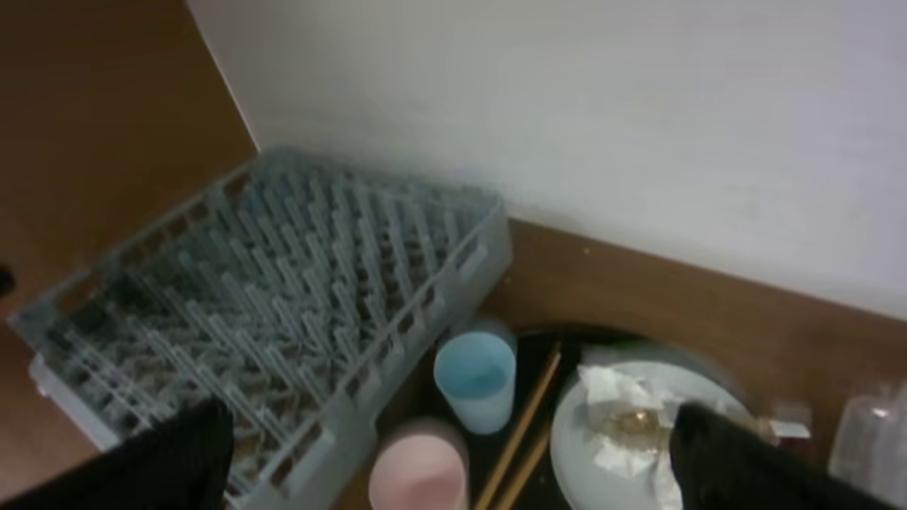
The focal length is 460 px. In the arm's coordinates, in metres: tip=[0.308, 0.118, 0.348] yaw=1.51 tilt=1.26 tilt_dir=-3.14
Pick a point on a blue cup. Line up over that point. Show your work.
Blue cup: pixel (475, 381)
Spot straight below the gripper: below the picture
Error right in the picture ≈ -0.031 m
Error up in the picture ≈ 0.197 m
Picture right, in the arm's axes = (cos(yaw), sin(yaw)) = (cos(1.51), sin(1.51)) = (0.061, 0.998)
Picture up, in the arm's axes = (-sin(yaw), cos(yaw)) = (-0.998, 0.061)
Move = error right * picture right + error up * picture up = -0.031 * (0.061, 0.998) + 0.197 * (-0.998, 0.061) = (-0.198, -0.019) m
Goal = tip + move = (0.308, 0.118) + (-0.198, -0.019) = (0.110, 0.099) m
Length of the move = sqrt((-0.198)^2 + (-0.019)^2) = 0.199 m
Lined up before moving (within 0.02 m)? 0.199 >= 0.02, so no
